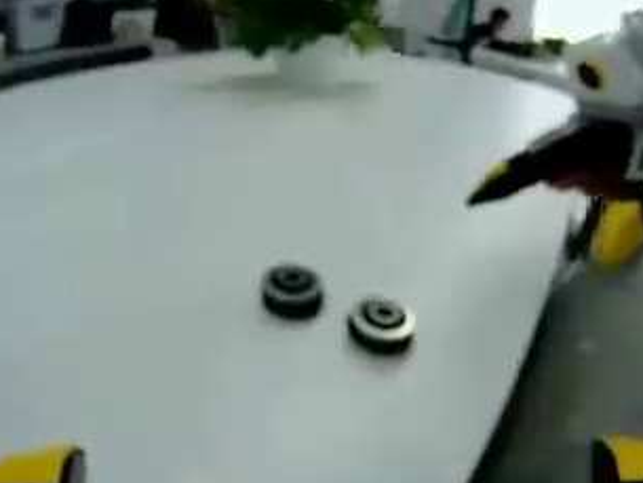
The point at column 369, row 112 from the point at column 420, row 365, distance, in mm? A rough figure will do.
Close to 631 millimetres.
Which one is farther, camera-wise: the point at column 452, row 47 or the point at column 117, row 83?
The point at column 452, row 47, I'd say.
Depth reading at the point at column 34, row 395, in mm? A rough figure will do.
Depth: 211 millimetres.
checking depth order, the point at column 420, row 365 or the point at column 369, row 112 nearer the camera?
The point at column 420, row 365, it seems.
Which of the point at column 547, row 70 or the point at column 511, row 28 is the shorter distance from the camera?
It's the point at column 547, row 70.
